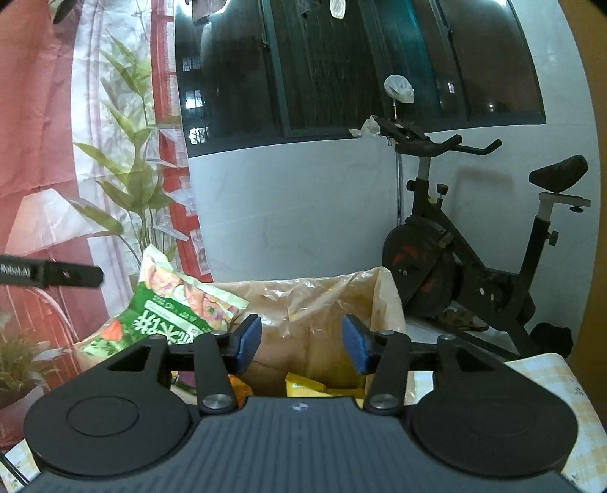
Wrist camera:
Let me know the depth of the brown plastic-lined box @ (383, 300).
0.250 m

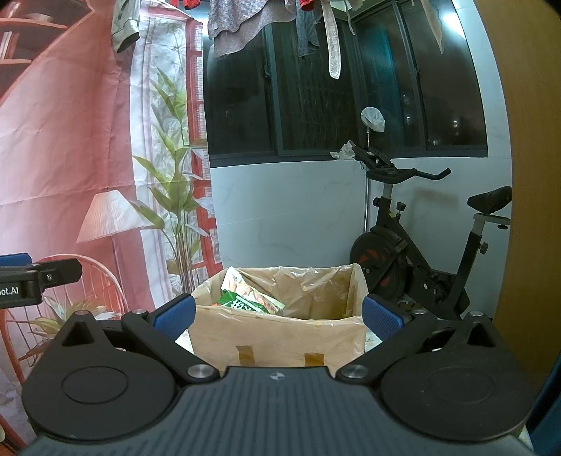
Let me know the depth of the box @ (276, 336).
0.365 m

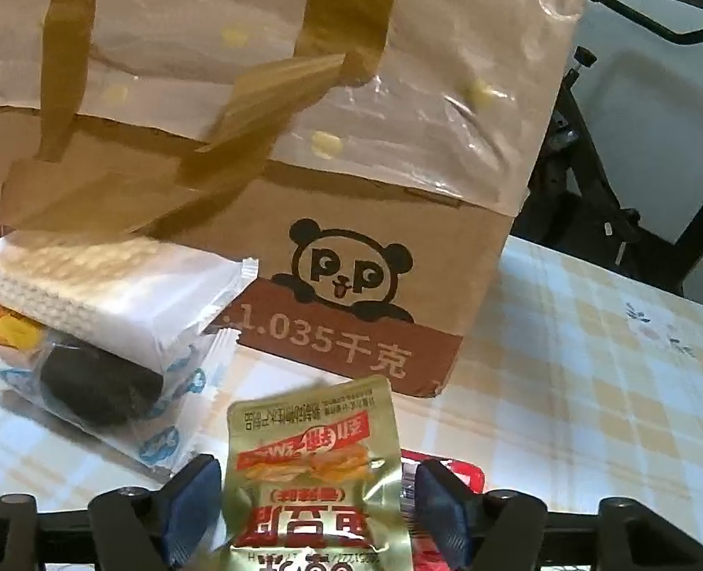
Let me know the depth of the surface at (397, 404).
0.215 m

